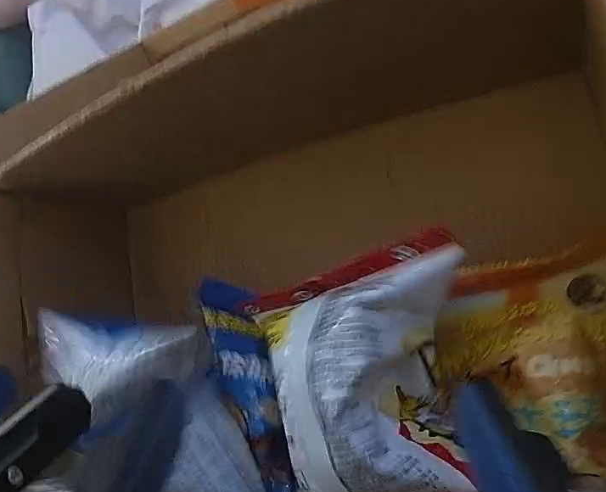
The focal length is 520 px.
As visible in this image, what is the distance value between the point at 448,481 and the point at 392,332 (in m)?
0.05

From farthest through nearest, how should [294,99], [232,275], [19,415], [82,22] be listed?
[82,22]
[232,275]
[294,99]
[19,415]

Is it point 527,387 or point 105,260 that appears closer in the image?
point 527,387

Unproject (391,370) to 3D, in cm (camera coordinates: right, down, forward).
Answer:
(2.6, 3.7, 15.2)

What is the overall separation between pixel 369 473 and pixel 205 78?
0.14 meters

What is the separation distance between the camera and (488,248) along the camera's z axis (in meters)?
0.20

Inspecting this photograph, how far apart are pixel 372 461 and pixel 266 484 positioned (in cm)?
7.4

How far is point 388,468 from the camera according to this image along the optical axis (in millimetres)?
140

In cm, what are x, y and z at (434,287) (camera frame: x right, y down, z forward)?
(4.1, 1.3, 15.9)

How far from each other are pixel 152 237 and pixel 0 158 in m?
0.10

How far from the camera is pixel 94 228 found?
0.968ft

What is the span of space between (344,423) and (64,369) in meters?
0.14

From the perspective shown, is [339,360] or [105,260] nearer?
[339,360]

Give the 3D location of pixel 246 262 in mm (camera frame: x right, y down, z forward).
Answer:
(-29, 8, 265)

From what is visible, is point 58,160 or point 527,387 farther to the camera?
point 58,160

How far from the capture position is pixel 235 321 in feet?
0.73

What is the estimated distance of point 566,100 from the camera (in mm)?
192

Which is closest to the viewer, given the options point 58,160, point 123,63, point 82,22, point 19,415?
point 19,415

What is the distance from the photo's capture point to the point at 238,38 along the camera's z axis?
0.15m

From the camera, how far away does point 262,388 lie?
0.21 metres

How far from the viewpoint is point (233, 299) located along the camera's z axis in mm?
230

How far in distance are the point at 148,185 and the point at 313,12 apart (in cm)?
16.2

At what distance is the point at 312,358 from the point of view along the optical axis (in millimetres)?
160
